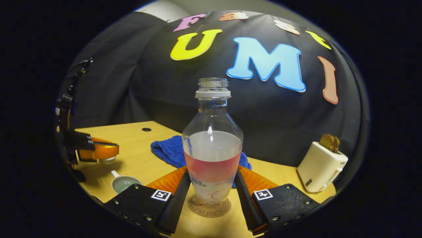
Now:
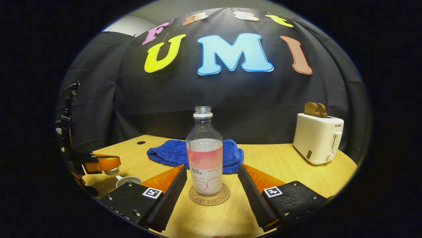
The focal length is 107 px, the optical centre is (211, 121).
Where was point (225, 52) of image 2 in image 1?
[260, 59]
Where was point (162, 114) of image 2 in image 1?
[176, 106]
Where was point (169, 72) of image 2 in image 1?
[196, 65]
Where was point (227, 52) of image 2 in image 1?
[263, 59]
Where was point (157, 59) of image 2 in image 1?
[186, 48]
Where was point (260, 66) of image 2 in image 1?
[292, 84]
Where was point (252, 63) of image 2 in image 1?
[285, 79]
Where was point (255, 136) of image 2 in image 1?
[265, 152]
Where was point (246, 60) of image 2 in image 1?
[280, 74]
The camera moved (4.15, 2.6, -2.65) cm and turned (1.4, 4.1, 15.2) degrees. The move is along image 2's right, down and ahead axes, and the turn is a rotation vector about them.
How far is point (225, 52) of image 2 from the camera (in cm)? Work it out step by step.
Match in image 1: (260, 59)
Lens distortion: too large to triangulate
Depth by eye: about 41.1 cm
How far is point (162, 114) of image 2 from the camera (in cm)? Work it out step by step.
Match in image 1: (176, 106)
Lens distortion: too large to triangulate
Depth by eye: about 56.7 cm
